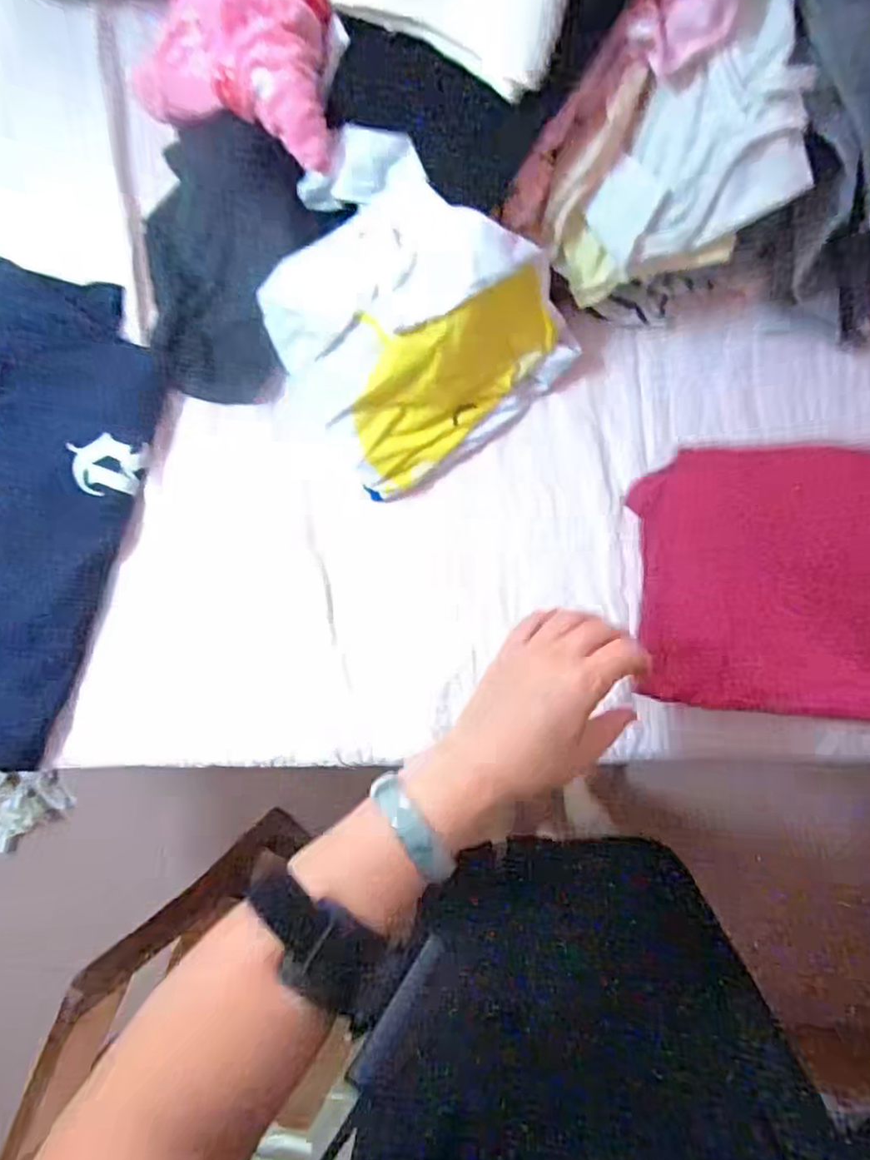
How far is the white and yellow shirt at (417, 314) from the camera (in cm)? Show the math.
Edge pixels: (307, 176), (514, 420)
Real size: about 23.8 cm
Apparent size = sqrt((514 - 307)^2 + (420 - 176)^2) = 320 px
Focal length: about 660 px
Distance from the camera = focal length * real size / apparent size = 660 * 23.8 / 320 = 49.1 cm
